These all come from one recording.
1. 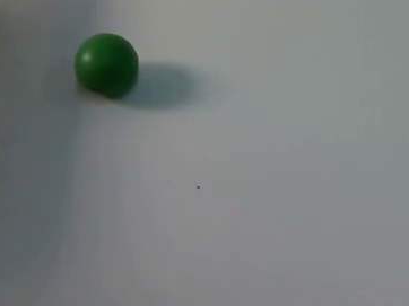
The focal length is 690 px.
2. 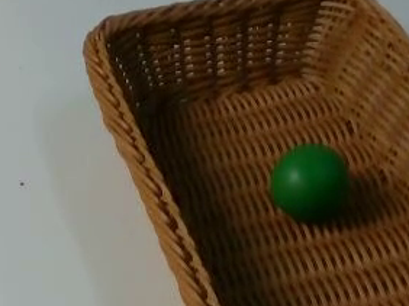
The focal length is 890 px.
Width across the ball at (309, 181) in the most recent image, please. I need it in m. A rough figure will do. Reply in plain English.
Best guess: 0.05 meters.
